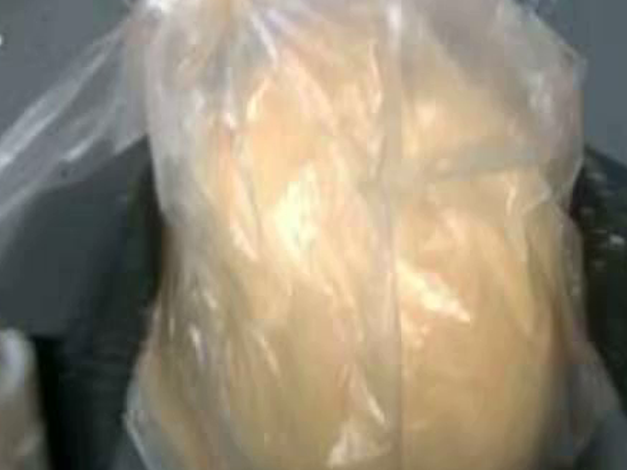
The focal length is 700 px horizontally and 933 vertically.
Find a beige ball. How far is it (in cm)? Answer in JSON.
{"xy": [353, 373], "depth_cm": 9.6}
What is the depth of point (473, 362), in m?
0.098
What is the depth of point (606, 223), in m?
0.107
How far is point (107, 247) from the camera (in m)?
0.095
